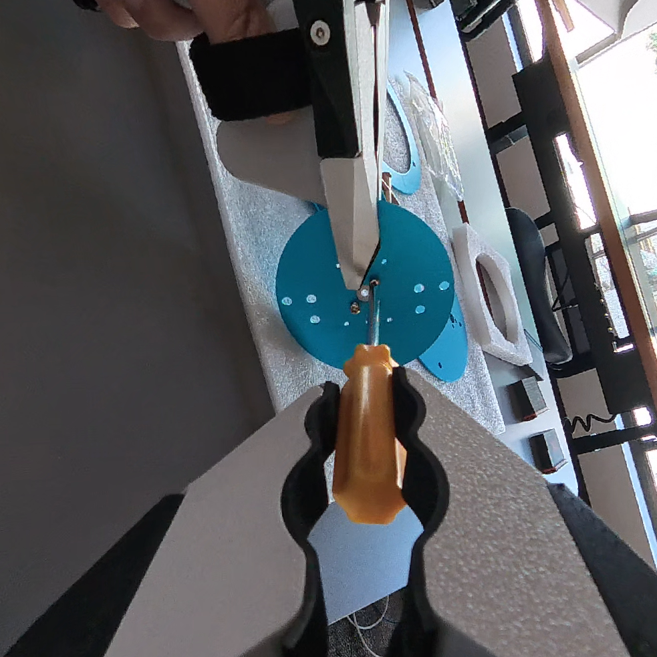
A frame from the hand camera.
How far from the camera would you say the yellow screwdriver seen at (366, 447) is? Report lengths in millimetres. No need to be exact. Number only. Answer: 117
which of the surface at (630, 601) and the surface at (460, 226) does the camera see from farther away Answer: surface at (460, 226)
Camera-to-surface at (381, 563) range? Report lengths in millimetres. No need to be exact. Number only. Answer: 252
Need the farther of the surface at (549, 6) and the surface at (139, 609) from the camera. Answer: surface at (549, 6)
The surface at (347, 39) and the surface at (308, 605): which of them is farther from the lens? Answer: surface at (347, 39)
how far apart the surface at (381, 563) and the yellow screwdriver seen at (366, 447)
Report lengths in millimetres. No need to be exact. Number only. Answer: 164
